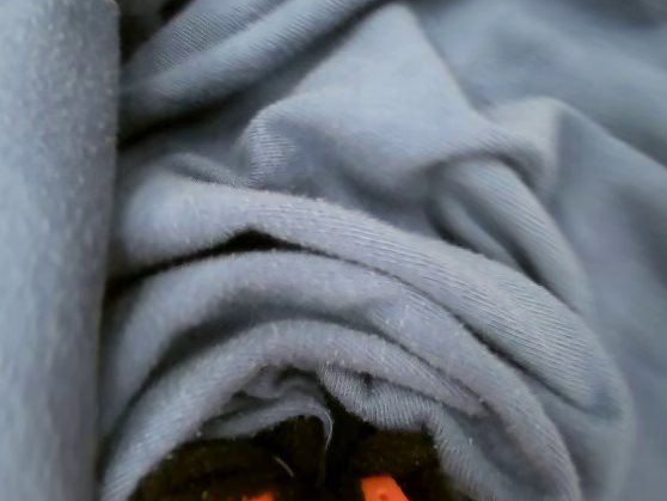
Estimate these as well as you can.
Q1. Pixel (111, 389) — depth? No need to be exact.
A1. 7 cm.

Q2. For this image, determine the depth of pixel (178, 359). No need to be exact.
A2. 7 cm.

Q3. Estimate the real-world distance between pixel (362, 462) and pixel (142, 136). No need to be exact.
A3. 8 cm.

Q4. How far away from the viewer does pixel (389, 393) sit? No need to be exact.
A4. 8 cm.

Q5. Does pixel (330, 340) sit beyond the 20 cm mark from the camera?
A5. No.

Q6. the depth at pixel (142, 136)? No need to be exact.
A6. 8 cm.

